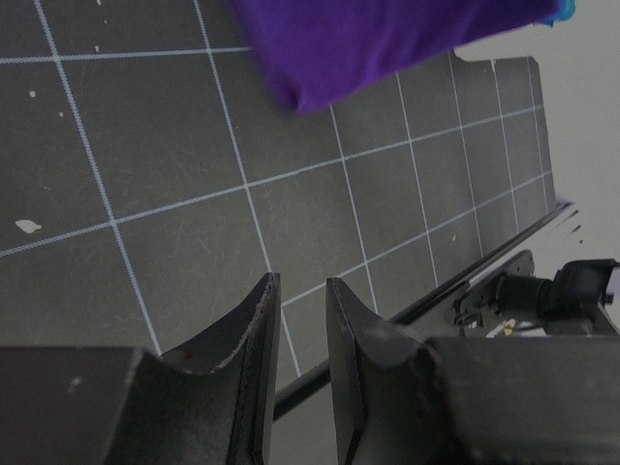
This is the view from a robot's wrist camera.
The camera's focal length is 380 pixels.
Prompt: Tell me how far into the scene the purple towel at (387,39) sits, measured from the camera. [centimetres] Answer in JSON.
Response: {"estimate_cm": 38.2}

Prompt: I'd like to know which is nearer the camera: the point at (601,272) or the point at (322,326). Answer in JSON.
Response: {"estimate": "point at (322,326)"}

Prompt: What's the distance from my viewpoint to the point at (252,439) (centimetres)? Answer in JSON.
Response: {"estimate_cm": 7.7}

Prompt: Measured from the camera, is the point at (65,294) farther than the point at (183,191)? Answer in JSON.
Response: {"estimate": false}

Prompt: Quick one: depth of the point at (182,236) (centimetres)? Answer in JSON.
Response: {"estimate_cm": 28.4}

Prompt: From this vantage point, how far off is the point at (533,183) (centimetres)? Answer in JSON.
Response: {"estimate_cm": 60.7}

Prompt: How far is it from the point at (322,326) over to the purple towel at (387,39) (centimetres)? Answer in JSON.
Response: {"estimate_cm": 29.4}

